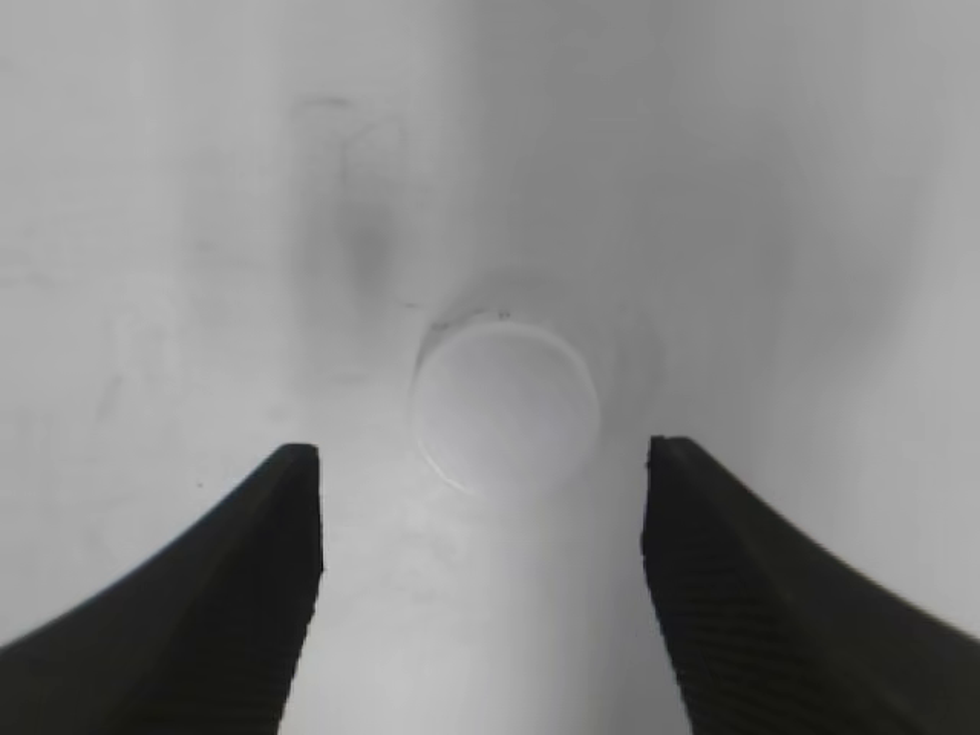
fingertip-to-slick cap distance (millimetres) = 40
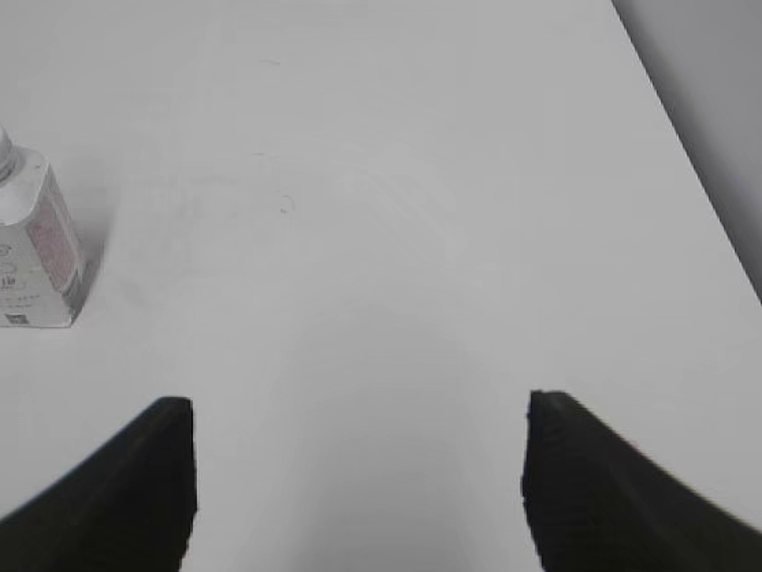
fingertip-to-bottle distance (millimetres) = 290
